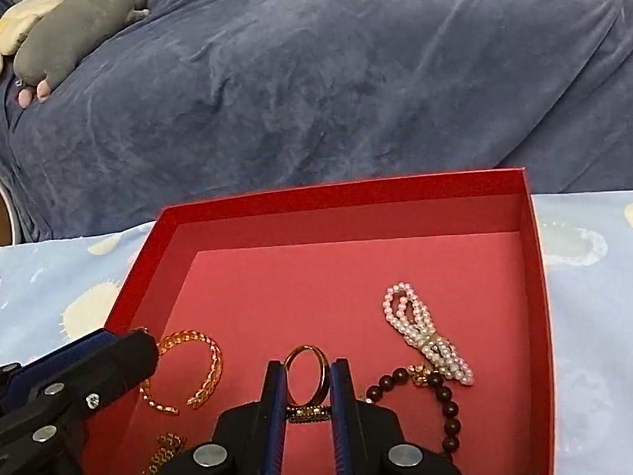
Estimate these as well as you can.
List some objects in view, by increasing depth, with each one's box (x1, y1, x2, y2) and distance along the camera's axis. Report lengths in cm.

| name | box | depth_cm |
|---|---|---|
| black bead bracelet | [366, 366, 462, 460] | 20.2 |
| white pearl bracelet | [383, 283, 474, 386] | 22.7 |

